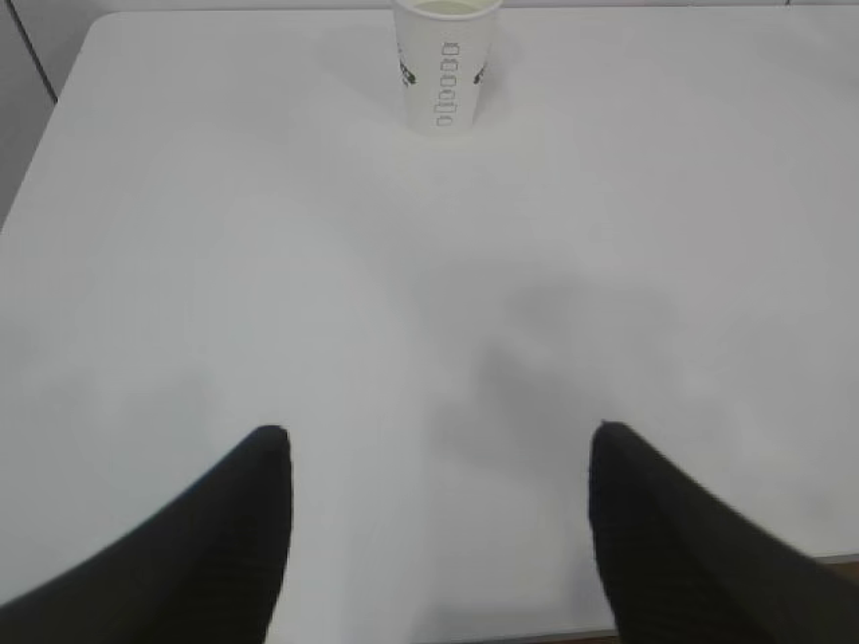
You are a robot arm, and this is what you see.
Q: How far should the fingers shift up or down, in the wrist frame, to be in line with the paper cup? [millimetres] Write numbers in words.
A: Up by eighty-five millimetres
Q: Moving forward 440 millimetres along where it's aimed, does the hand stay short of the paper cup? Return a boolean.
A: False
